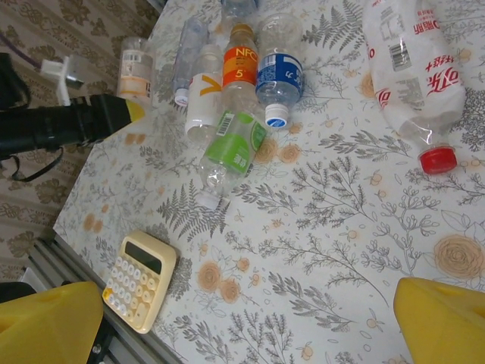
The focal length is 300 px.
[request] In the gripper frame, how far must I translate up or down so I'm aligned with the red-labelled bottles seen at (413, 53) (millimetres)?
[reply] 63 mm up
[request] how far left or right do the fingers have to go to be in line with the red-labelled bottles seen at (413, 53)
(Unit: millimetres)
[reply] 189 mm right
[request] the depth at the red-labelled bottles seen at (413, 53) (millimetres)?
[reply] 326 mm
